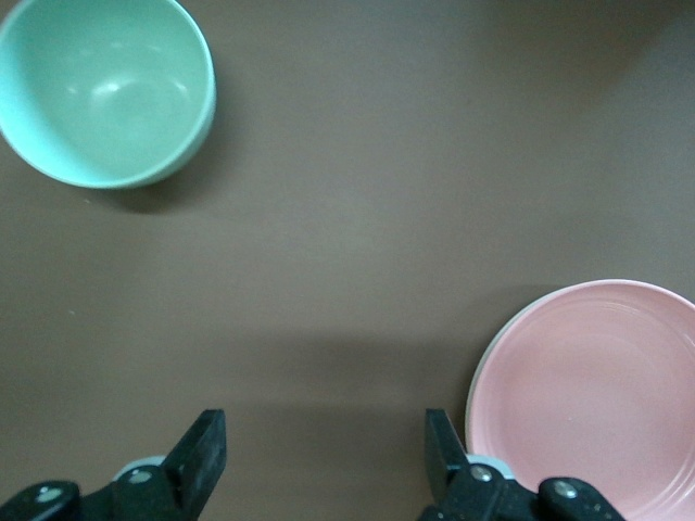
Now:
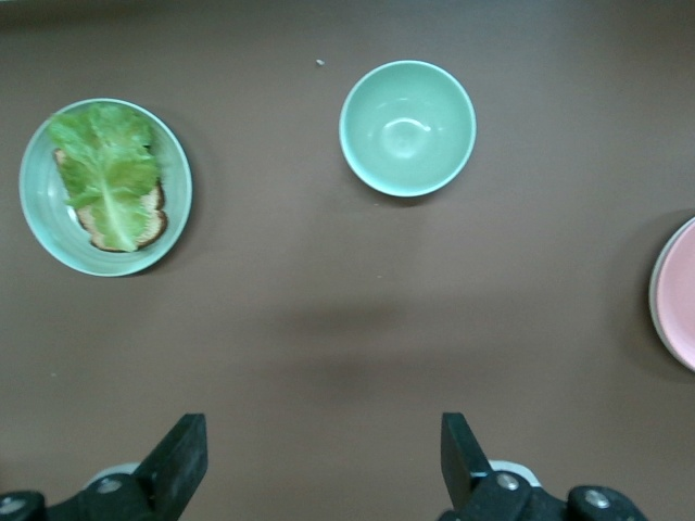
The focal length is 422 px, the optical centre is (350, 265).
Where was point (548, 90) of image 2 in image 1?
[366, 78]
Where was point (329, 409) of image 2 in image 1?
out of view
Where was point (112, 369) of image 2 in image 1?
out of view
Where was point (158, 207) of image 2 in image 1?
out of view
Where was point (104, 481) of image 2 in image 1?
on the gripper
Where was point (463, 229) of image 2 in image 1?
[211, 260]
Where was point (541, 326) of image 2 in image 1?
[309, 427]
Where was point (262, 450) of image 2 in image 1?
out of view
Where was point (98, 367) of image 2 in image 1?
out of view
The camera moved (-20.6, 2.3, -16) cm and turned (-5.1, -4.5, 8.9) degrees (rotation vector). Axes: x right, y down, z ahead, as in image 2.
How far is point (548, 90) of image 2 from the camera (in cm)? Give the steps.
Match in image 1: (366, 78)
Lens distortion: small
With the camera's turn undone = (366, 78) rotated by (5.1, 4.5, -8.9) degrees = (367, 28)
Disparity in x = 367 - 548 = -181 px
Pixels from centre = 367 - 350 = 17 px
Depth = (focal length · move right - pixels from centre · move ahead) / disparity = (422 · (-20.6) - 17 · (-16)) / (-181) = (-8693.2 - (-272)) / (-181) = -8421.2 / (-181) = 46.5 cm
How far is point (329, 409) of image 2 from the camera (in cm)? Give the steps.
Match in image 1: out of view, so can't triangulate
Depth by eye ≈ 49.5 cm
